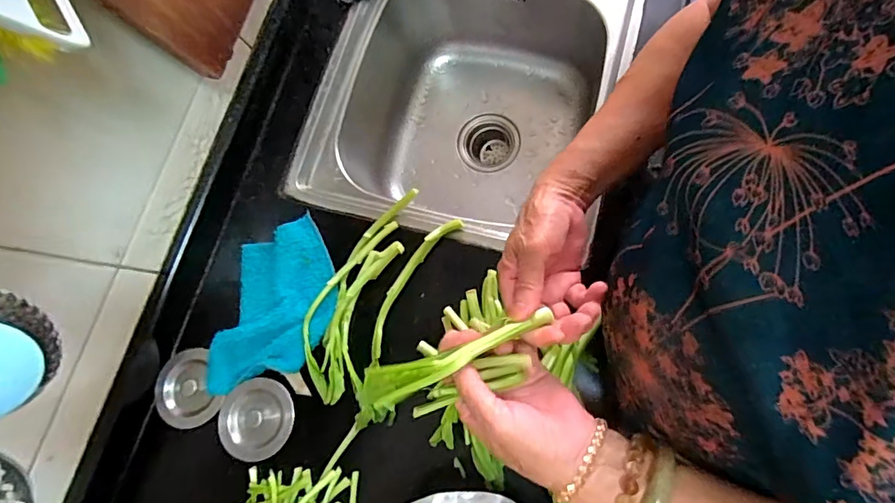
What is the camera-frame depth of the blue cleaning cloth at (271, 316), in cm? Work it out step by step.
Opposite edges: (308, 215), (212, 395)
Actual size across the line of sight ~ 24.6 cm
Size in the image = sqrt((308 - 212)**2 + (395 - 215)**2) = 204 px
Focal length ~ 490 px
Depth = focal length * actual size / size in the image = 490 * 24.6 / 204 = 59.1 cm
